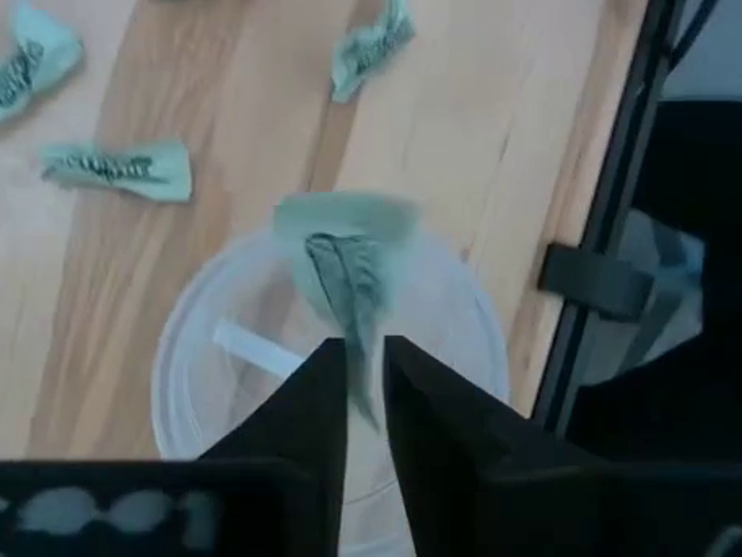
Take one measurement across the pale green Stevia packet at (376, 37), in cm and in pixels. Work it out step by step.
Real size: about 5.1 cm
Opposite edges: (333, 84), (406, 6)
Size in pixels = sqrt((406 - 333)^2 + (84 - 6)^2) = 107 px
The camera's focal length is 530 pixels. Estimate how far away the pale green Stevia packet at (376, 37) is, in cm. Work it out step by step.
Distance = focal length * real size / size in pixels = 530 * 5.1 / 107 = 25.3 cm
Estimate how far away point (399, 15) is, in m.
0.244
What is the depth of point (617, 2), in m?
0.266
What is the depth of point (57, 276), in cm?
22.0
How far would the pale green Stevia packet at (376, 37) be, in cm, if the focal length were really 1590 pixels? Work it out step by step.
Distance = focal length * real size / size in pixels = 1590 * 5.1 / 107 = 75.8 cm
